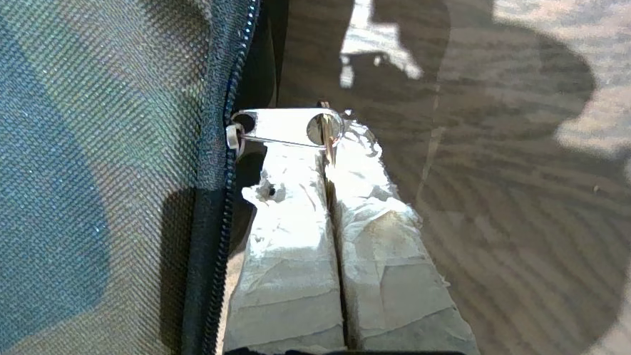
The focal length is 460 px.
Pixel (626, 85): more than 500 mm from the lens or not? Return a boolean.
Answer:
false
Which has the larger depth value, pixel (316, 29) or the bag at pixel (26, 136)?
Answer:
pixel (316, 29)
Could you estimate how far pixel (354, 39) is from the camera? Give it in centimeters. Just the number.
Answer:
27.5
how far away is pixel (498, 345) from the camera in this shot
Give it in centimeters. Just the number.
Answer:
34.7
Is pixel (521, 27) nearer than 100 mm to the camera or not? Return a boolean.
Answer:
false
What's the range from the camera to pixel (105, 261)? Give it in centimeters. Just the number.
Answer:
12.7
